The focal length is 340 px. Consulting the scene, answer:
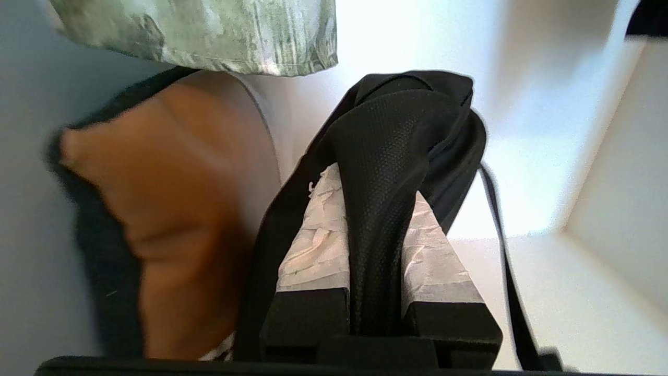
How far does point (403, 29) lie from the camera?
21.46 inches

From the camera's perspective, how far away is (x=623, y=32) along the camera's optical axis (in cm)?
58.9

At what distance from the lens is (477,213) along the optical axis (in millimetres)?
732

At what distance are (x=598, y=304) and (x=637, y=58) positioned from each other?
459mm

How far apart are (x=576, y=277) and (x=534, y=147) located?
0.27m

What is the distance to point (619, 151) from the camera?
67.8 cm

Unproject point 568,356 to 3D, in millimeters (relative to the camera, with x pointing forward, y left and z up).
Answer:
(498, -348, -247)

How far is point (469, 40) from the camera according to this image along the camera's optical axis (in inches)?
22.23

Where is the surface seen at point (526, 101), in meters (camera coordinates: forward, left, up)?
(0.635, -0.363, 0.170)

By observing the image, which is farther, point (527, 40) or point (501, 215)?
point (501, 215)

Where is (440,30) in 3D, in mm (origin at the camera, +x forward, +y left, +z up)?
(551, -172, 265)

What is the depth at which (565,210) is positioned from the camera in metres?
0.78

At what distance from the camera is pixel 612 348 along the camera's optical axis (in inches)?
20.07

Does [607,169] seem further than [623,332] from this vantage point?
Yes

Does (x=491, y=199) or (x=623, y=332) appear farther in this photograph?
(x=491, y=199)

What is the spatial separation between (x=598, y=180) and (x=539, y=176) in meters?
0.13

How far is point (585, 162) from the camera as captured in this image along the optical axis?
0.73m

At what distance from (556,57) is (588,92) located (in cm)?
11.3

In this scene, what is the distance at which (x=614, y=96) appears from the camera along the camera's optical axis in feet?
2.15

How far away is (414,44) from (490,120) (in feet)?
0.71

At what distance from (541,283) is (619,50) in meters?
0.45
